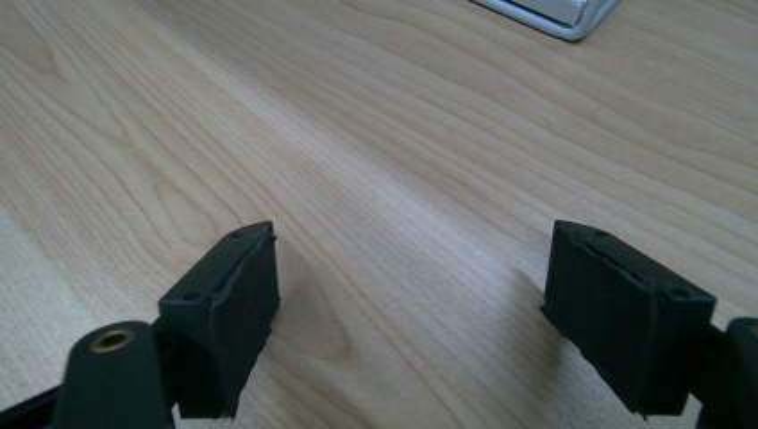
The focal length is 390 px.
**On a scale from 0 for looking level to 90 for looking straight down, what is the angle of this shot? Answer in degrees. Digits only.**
60

